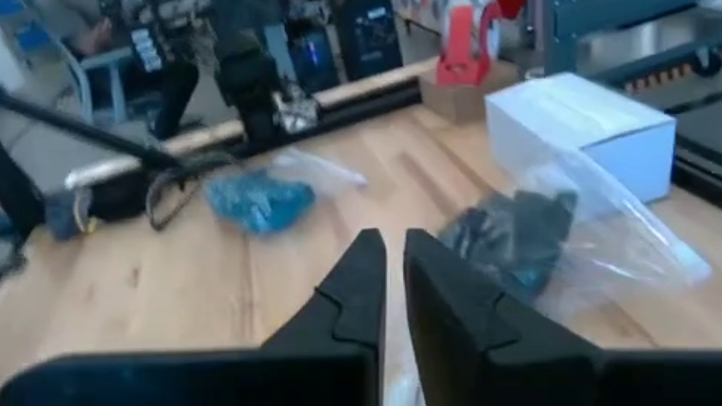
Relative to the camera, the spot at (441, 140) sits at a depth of 24.9 inches.
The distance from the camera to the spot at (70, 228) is 24.9 inches.
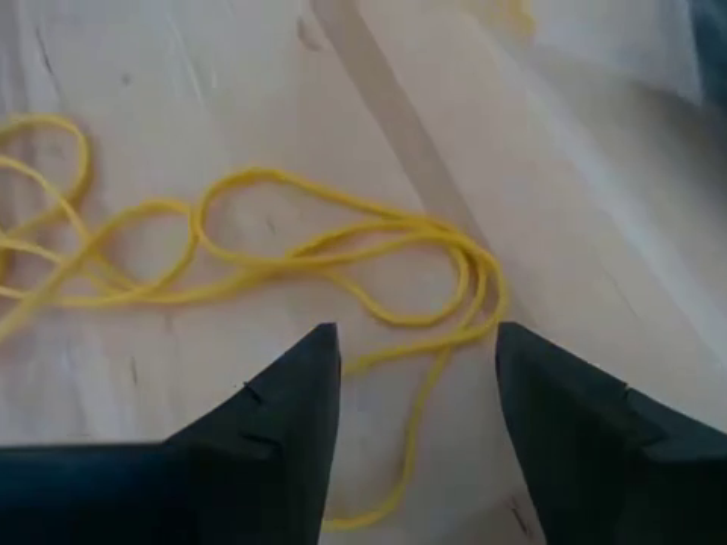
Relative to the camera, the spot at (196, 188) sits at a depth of 5.5 inches.
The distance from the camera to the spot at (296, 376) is 3.1 inches.
